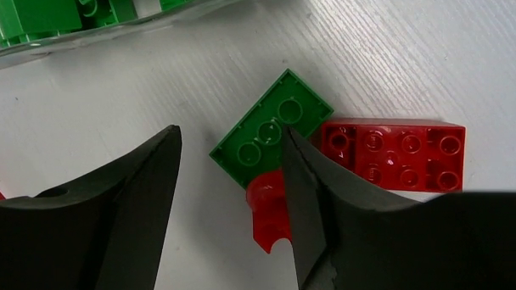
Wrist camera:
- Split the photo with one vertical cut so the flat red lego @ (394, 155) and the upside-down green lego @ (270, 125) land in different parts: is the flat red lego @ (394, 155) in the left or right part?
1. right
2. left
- 1. right
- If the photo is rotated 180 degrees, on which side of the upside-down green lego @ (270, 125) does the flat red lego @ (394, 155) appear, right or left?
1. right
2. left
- 2. left
